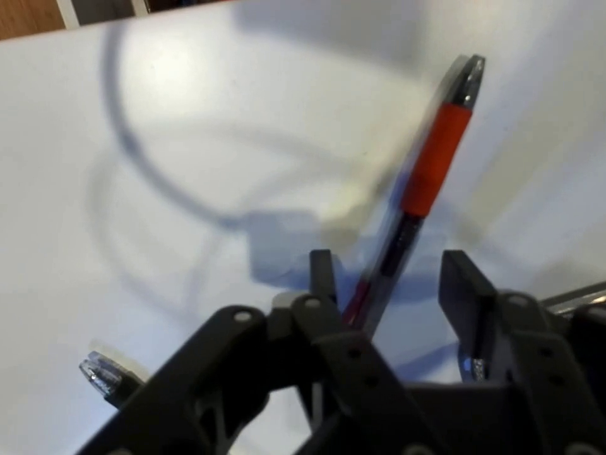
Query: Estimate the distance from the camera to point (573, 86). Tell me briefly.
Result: Measured from the camera, point (573, 86) is 16.0 cm away.
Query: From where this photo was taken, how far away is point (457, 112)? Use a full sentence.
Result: The distance from the camera to point (457, 112) comes out to 15.4 cm.
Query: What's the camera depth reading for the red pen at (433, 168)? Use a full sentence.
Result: Seen from the camera, the red pen at (433, 168) lies at a depth of 15.9 cm.
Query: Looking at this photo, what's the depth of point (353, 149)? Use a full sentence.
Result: From where the picture was taken, point (353, 149) is about 16.4 cm away.
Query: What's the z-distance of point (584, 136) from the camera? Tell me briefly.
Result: Point (584, 136) is at a depth of 16.6 cm.
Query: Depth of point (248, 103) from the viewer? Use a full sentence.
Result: From the viewpoint of this photo, point (248, 103) is 15.7 cm away.
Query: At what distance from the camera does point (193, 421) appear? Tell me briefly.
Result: The camera sees point (193, 421) at a depth of 8.6 cm.
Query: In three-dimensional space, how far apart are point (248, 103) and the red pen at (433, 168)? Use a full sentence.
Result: distance from point (248, 103) to the red pen at (433, 168) is roughly 6.7 cm
